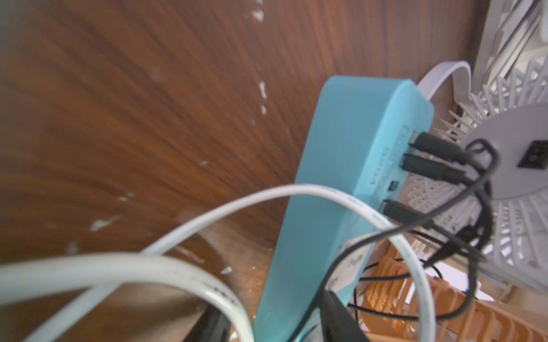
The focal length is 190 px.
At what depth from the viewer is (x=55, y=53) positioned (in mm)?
38

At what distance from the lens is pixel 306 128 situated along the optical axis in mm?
91

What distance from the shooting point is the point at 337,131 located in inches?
3.33

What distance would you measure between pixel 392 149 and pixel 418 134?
2.2 centimetres

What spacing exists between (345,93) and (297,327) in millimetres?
107

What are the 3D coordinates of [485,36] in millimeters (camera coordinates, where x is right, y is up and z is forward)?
(206, 128, 186)

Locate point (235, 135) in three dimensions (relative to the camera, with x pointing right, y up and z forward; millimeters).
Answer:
(-14, 14, 69)

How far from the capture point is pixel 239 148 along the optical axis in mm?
72

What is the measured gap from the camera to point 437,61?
0.169 metres

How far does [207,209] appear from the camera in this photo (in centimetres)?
7.3

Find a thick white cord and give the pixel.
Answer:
[89,275]

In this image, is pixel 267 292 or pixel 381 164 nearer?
pixel 381 164

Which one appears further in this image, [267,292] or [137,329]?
[267,292]

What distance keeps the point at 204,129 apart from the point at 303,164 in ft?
0.168

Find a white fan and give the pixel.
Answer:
(504,178)

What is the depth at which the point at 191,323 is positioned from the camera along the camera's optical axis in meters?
0.089

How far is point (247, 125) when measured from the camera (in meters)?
0.071

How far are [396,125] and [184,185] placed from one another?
86 mm

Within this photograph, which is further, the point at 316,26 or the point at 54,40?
the point at 316,26
